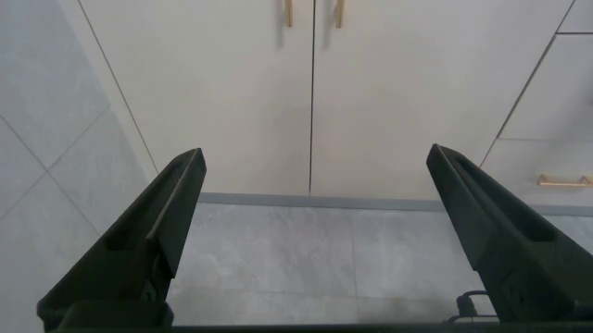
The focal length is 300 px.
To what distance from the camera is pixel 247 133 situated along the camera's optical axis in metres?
0.706

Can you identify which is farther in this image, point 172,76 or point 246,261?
point 246,261

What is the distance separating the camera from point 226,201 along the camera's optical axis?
0.992 meters

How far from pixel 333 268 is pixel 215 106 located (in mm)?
527

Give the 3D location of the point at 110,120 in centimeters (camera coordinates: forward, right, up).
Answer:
(68.1, -41.5, 11.1)

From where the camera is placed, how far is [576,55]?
53.1 cm

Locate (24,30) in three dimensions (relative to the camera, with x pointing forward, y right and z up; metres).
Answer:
(0.476, -0.426, 0.220)

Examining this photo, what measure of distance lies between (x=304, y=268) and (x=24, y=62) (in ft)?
2.406

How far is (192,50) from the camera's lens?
570 mm

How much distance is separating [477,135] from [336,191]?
360 mm

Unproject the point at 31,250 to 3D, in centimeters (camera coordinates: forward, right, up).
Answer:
(51.7, -45.2, -13.9)

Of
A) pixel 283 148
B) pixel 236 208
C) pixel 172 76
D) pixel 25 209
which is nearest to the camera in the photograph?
pixel 25 209

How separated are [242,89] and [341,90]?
0.202 meters

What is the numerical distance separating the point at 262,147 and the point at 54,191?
41.8 centimetres

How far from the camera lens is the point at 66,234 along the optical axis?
0.584 meters

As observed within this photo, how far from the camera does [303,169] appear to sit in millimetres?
776

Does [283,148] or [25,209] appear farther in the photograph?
[283,148]

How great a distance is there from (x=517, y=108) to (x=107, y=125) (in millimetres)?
875

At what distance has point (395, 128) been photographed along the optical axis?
66.4 centimetres

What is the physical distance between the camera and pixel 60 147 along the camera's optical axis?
0.557 m

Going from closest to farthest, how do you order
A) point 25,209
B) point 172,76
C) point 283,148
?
point 25,209
point 172,76
point 283,148

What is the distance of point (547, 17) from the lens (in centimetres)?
49.1

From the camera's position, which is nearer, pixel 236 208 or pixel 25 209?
pixel 25 209
